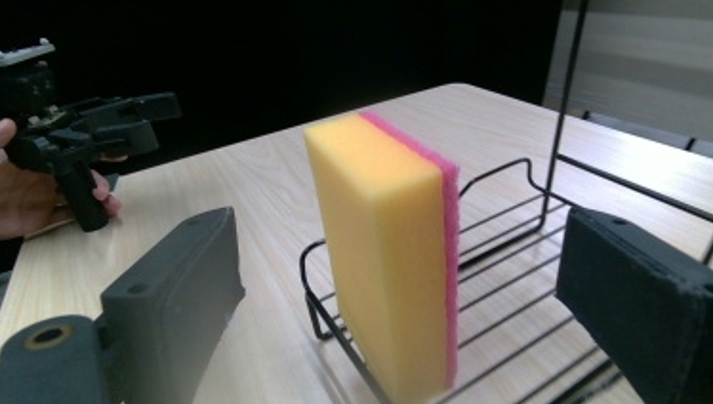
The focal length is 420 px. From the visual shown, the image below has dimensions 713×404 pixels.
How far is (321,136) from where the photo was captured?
0.520 ft

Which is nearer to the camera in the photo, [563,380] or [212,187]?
[563,380]

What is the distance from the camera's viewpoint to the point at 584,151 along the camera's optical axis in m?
0.413

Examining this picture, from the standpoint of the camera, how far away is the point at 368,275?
0.143m

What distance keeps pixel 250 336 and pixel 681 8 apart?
4.387 feet

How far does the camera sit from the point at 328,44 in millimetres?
948

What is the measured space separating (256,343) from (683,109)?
135.6 centimetres

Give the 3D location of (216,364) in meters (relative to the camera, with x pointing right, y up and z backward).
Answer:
(-0.083, -0.097, -0.245)

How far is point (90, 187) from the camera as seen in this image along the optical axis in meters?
0.375

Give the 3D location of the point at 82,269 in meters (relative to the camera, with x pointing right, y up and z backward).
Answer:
(-0.225, -0.056, -0.342)

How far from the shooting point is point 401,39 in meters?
1.012

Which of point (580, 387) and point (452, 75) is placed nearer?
point (580, 387)

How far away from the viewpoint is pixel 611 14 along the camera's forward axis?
1195 millimetres

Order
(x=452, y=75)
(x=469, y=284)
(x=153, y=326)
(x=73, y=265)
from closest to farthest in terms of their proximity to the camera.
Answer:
(x=153, y=326) < (x=469, y=284) < (x=73, y=265) < (x=452, y=75)

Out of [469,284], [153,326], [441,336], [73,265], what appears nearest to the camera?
[153,326]

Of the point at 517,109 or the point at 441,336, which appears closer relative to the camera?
the point at 441,336

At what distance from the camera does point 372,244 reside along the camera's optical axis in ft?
0.422

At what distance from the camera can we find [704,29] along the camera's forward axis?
1.030 m

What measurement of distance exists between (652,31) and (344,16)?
86.8 centimetres

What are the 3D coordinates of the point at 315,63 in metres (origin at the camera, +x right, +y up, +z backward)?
(-0.093, 0.318, -0.953)

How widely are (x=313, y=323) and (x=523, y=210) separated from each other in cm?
20.1

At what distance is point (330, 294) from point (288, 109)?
0.755 meters

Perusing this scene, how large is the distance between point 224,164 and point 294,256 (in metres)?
0.212
